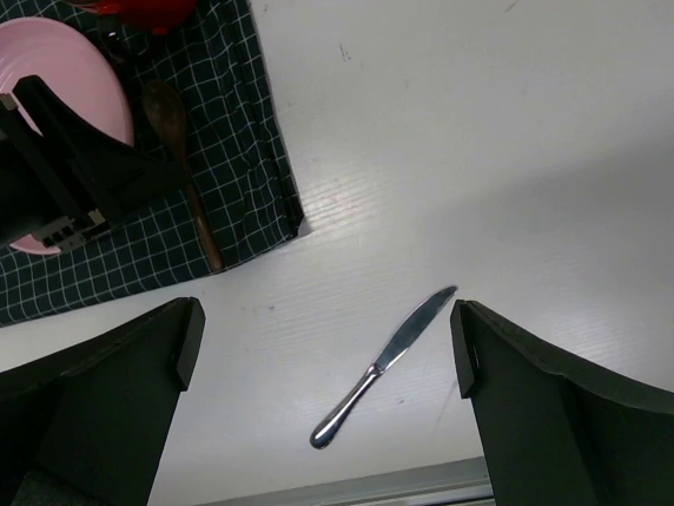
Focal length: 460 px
Work out how far the spot at (580, 261) is from the camera's viewpoint. Give it in millimetres. 328 millimeters
Can you tell how far the spot at (15, 449) is from the camera in millimetres? 72 millimeters
Depth to the spot at (334, 178), please. Give it in millimetres. 366 millimeters
What's the range from the camera to the spot at (123, 350) in millimetres? 105 millimeters
